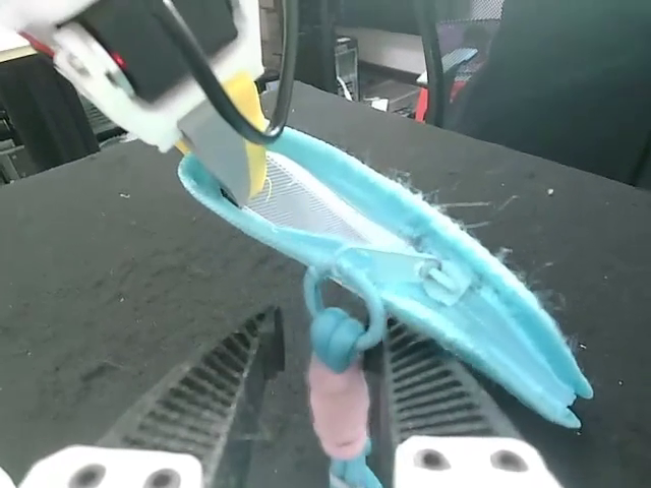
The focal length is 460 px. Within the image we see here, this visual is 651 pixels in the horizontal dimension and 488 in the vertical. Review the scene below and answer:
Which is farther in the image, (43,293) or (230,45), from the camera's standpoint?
(43,293)

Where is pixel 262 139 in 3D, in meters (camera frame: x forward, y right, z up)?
(0.114, -0.014, 0.024)

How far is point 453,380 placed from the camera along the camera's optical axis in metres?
0.094

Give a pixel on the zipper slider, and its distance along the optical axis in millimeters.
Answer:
[437, 276], 137 millimeters

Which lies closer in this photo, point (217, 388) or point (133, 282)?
point (217, 388)

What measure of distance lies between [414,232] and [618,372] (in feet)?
0.675

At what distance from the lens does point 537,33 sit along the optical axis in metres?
0.579

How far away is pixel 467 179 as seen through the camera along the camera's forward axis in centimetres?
43.2

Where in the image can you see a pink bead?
(341,408)

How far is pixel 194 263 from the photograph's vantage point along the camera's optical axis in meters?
0.379

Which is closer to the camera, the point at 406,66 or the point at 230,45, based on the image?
the point at 230,45

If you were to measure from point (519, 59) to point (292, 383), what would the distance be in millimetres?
537

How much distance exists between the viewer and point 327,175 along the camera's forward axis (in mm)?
173

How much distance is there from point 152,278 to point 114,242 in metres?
0.069

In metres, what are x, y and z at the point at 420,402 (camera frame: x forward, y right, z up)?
(0.088, 0.019, -0.031)

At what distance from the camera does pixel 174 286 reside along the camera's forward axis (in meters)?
0.361

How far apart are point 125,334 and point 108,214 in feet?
0.542

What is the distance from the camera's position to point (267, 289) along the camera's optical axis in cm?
34.8

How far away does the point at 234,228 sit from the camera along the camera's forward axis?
1.344 ft
